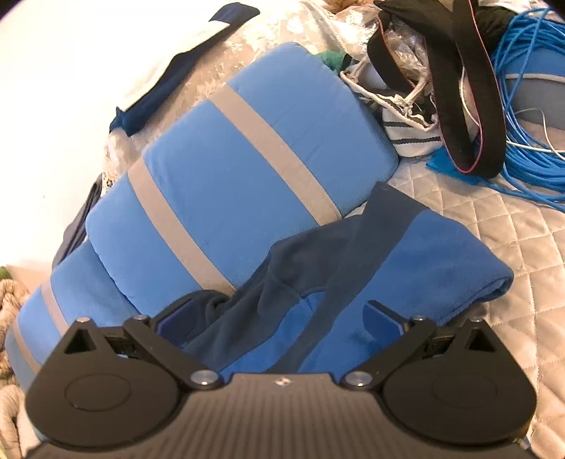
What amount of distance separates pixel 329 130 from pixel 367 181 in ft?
0.371

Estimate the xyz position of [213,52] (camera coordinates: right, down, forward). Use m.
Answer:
(-0.154, -0.423, 0.479)

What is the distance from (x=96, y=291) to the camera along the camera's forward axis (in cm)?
46.1

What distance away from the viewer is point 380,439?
37 mm

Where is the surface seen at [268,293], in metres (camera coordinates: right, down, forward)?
(-0.018, 0.082, 0.371)

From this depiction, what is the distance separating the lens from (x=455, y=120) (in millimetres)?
311

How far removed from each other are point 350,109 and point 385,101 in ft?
0.221

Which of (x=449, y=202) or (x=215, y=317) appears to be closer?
(x=449, y=202)

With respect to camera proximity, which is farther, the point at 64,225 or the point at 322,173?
the point at 64,225

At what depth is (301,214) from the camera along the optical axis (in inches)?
17.50

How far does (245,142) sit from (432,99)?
0.341m

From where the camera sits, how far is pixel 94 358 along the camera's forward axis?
2.16 inches

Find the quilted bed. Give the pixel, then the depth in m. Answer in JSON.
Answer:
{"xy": [494, 219], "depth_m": 0.242}

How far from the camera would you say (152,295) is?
17.92 inches

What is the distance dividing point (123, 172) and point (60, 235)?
47.9cm

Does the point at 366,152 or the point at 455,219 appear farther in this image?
the point at 366,152

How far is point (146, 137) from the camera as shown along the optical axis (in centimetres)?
51.6

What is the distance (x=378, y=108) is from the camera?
0.442m
